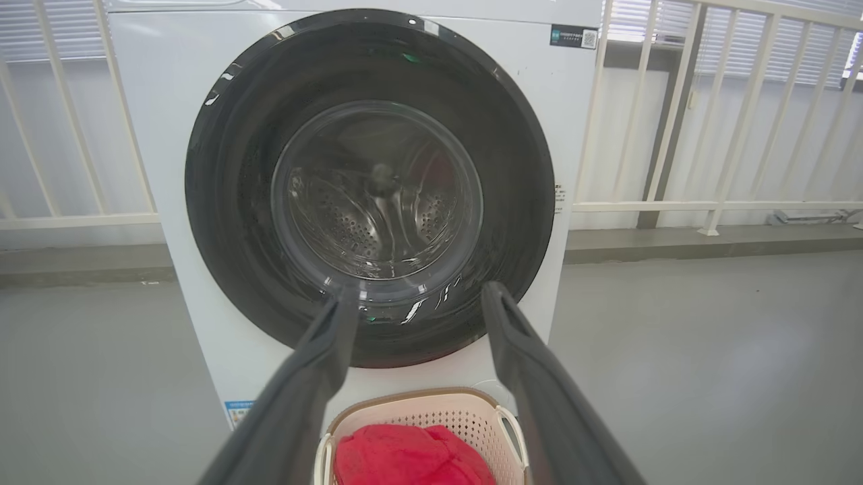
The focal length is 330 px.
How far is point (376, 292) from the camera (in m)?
0.530
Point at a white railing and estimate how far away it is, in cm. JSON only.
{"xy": [711, 201], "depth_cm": 148.9}
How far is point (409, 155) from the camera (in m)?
0.480
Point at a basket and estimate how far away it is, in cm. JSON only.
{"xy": [460, 408], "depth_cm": 59.3}
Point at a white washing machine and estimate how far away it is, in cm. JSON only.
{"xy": [361, 125], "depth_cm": 44.1}
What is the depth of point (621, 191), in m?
1.486
